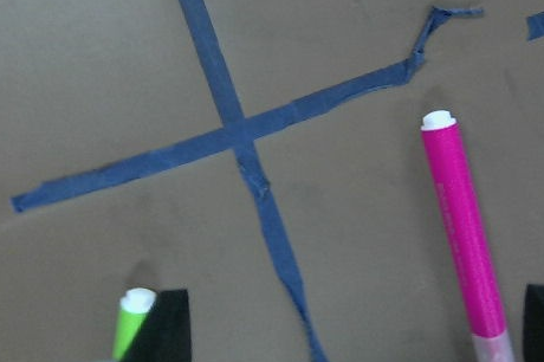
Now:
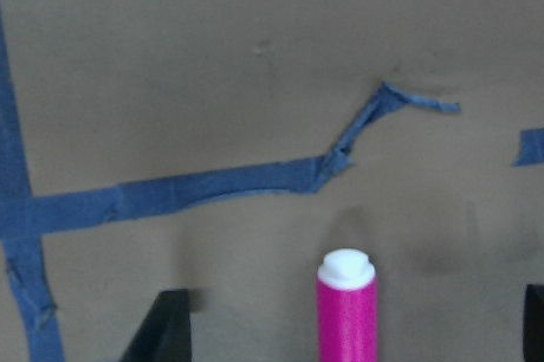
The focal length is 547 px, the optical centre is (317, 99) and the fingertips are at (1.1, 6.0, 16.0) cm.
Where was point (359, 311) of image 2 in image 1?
[452, 144]
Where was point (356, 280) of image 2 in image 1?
[446, 124]
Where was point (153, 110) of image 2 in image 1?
[302, 53]
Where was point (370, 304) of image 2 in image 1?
[458, 139]
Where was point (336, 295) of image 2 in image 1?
[436, 134]
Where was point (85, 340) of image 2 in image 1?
[290, 200]
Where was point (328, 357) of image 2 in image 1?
[439, 178]
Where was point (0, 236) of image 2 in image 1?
[231, 145]
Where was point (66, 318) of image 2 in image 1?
[276, 189]
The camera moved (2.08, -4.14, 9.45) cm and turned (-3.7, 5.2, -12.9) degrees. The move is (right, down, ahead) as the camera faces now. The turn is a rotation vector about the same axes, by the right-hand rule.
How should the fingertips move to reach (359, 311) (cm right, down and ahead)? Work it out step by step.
In image 1: (452, 144)
Lens distortion: small
With the camera's turn undone = (452, 144) rotated by (3.7, -5.2, 12.9) degrees = (391, 131)
Shift in y = 131 - 311 = -180 px
Pixels from centre = 131 - 99 = 32 px
Depth = (focal length * move down - pixels from centre * move ahead) / shift = (547 * (-4.14) - 32 * 9.45) / (-180) = (-2264.58 - 302.4) / (-180) = -2566.98 / (-180) = 14.3 cm
Right of the camera = (x - centre x) * depth / focal length = (359 - 317) * 14.3 / 547 = 1.1 cm
Down from the camera = (y - centre y) * depth / focal length = (311 - 99) * 14.3 / 547 = 5.5 cm
From the fingertips = (right, down, depth) - fingertips = (1.1, 5.5, 14.3) - (1.1, 6.0, 16.0) = (0.0, -0.5, -1.7) cm
Between the fingers? yes
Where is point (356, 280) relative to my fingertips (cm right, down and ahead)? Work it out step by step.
In image 1: (446, 124)
Lens distortion: small
With the camera's turn undone = (446, 124) rotated by (3.7, -5.2, 12.9) degrees = (390, 111)
Shift in y = 111 - 280 = -169 px
Pixels from centre = 111 - 99 = 12 px
Depth = (focal length * move down - pixels from centre * move ahead) / shift = (547 * (-4.14) - 12 * 9.45) / (-169) = (-2264.58 - 113.4) / (-169) = -2377.98 / (-169) = 14.1 cm
Right of the camera = (x - centre x) * depth / focal length = (356 - 317) * 14.1 / 547 = 1.0 cm
Down from the camera = (y - centre y) * depth / focal length = (280 - 99) * 14.1 / 547 = 4.7 cm
From the fingertips = (right, down, depth) - fingertips = (1.0, 4.7, 14.1) - (1.1, 6.0, 16.0) = (-0.1, -1.3, -1.9) cm
Between the fingers? maybe
